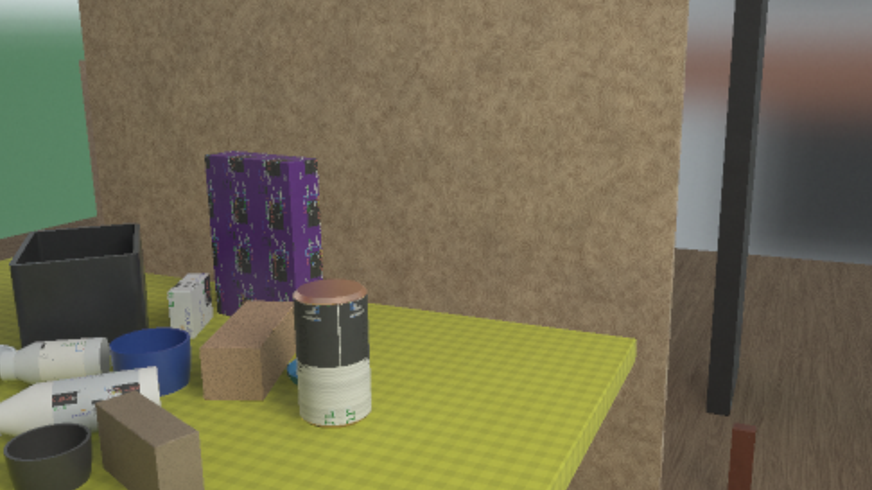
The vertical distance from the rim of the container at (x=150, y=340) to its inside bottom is 4.0 cm.
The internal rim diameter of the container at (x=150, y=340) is 7.0 cm.
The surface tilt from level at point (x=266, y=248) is 90°.
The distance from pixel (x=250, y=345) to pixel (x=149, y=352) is 14.6 cm.
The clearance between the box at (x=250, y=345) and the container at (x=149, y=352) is 2.7 cm.
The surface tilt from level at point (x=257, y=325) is 0°.
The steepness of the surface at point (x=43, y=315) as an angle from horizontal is 90°.
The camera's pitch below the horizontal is 14°.
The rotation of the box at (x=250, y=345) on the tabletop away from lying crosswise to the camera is 86°.
